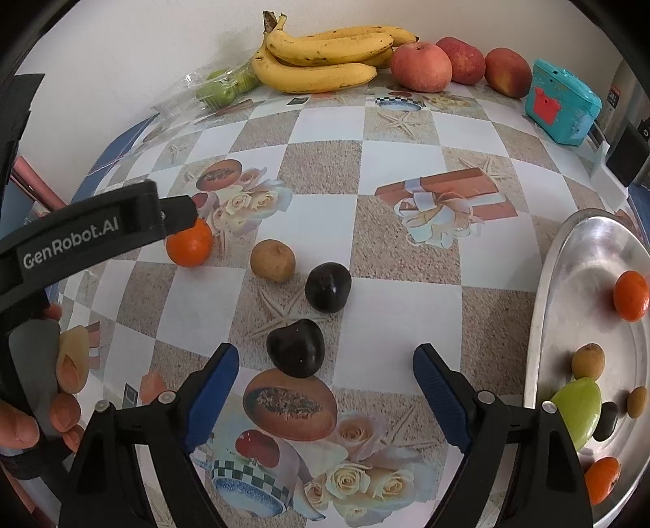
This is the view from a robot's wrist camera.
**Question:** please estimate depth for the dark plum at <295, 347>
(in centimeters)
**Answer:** Maybe 11.2 cm.

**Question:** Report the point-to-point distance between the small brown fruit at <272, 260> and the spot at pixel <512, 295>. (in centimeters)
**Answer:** They're about 14.5 cm apart.

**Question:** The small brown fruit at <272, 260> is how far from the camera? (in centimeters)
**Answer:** It's 13.5 cm away.

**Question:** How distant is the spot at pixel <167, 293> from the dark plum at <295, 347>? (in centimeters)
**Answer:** ~12.5 cm

